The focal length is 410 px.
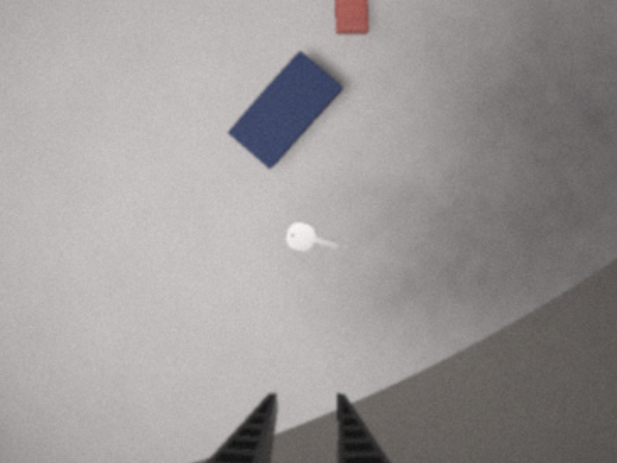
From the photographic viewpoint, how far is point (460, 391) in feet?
4.443

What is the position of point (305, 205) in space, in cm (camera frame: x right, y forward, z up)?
(-0.3, 35.2, 2.2)

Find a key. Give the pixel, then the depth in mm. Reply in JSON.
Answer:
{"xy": [306, 237], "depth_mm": 356}

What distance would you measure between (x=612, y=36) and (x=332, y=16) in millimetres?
283

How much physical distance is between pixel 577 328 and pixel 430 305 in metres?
1.312

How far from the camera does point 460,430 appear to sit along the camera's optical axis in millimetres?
1400

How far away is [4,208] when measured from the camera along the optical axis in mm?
362

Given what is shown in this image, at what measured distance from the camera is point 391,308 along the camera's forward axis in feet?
1.223

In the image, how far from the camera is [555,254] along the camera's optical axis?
355 mm

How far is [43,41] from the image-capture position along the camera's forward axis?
320 millimetres

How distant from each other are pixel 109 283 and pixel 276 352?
181 millimetres

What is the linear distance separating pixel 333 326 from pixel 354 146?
16.7 centimetres

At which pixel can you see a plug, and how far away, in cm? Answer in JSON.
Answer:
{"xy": [350, 7], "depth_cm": 29.6}

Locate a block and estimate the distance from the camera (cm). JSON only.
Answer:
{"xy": [284, 110], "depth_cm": 29.9}

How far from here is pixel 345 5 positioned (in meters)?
0.296

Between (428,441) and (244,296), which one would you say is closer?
(244,296)

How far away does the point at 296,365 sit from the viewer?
1.280ft

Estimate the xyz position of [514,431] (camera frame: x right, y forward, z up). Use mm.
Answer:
(843, 1403, -823)
